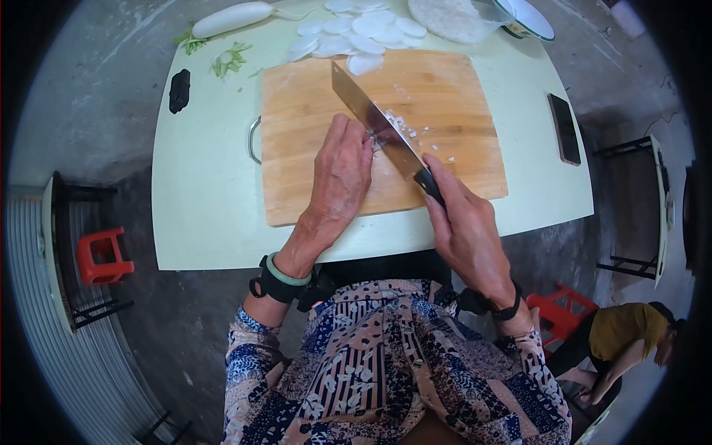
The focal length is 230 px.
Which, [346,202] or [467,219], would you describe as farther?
[346,202]

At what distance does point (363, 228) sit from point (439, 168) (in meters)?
0.147

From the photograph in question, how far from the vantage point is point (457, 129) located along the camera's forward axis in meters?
0.310

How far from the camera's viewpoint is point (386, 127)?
307mm

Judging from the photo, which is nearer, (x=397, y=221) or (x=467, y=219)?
(x=467, y=219)

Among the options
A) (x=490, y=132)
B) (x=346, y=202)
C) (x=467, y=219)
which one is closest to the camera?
(x=467, y=219)

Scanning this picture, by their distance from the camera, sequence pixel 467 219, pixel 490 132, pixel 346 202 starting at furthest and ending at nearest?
pixel 490 132 → pixel 346 202 → pixel 467 219

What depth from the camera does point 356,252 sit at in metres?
0.327

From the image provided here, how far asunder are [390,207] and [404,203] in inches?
0.84

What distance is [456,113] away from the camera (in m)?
0.310

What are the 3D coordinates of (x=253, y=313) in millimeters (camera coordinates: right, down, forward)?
(-143, 135, 283)

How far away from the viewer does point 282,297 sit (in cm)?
28.9

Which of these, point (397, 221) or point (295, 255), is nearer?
point (295, 255)

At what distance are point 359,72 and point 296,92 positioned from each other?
103 mm

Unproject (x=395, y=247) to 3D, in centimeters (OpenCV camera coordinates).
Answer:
(6.2, 4.3, 33.2)

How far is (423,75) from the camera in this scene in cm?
30.9

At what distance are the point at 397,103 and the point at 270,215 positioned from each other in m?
0.253

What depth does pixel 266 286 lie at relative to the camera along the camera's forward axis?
283 mm

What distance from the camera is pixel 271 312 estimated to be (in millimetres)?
288

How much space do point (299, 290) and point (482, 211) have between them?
0.248m

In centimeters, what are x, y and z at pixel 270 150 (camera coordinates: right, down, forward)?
(-12.6, -10.1, 31.8)

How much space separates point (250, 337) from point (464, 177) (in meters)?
0.391

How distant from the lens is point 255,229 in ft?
1.090
